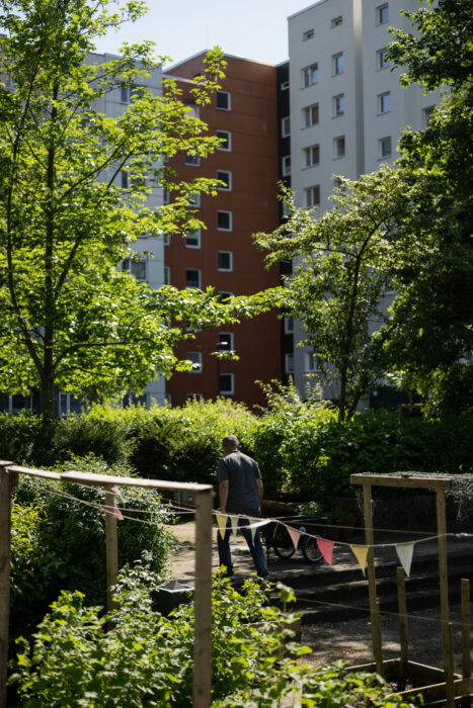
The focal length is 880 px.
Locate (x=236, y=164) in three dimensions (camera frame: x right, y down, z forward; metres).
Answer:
(0.00, -11.54, 53.34)

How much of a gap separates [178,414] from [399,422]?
6164 mm

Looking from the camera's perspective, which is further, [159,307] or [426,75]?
[426,75]

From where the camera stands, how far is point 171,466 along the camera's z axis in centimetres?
2002

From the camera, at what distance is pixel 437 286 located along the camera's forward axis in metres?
18.9

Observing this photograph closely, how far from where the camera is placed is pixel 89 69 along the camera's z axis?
1612 cm

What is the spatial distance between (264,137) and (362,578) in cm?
4586

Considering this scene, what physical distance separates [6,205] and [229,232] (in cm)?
3804

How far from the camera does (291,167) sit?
5428 cm

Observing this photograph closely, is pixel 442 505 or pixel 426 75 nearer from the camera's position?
pixel 442 505

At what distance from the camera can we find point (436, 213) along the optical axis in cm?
1839

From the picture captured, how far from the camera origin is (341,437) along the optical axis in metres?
16.9

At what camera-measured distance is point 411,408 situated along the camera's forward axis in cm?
3369

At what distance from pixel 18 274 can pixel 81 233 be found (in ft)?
4.81

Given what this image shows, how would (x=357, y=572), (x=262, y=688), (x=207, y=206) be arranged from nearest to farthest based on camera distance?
1. (x=262, y=688)
2. (x=357, y=572)
3. (x=207, y=206)

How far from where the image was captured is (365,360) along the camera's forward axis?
63.0ft

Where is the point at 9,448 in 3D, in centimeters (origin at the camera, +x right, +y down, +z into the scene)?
(-378, 158, 1462)

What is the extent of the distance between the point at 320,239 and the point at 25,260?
6.42 m

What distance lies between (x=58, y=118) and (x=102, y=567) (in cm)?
951

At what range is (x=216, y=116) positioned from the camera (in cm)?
5241

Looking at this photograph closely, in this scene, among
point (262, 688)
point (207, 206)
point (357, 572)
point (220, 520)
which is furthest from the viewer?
point (207, 206)

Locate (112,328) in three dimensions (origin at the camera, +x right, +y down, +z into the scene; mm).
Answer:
(-2180, -456, 15484)

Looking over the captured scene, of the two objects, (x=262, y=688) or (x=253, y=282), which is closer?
(x=262, y=688)
